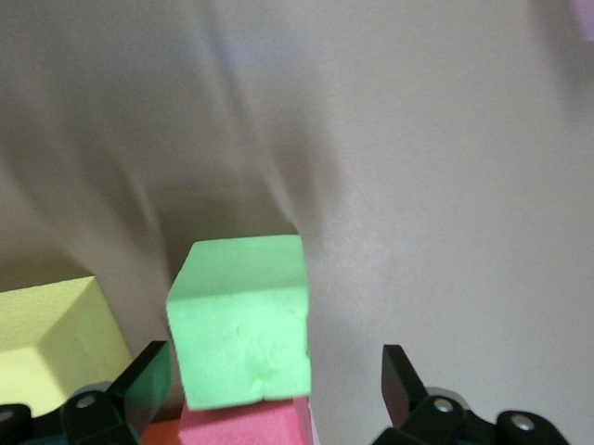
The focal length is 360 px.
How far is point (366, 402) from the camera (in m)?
0.254
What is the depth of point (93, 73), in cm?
16.3
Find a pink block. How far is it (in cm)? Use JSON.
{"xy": [281, 422], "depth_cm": 16.1}
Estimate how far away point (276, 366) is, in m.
0.152
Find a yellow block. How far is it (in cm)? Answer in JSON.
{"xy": [62, 345], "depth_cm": 16.4}
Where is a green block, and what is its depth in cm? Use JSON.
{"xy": [238, 301], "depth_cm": 14.0}
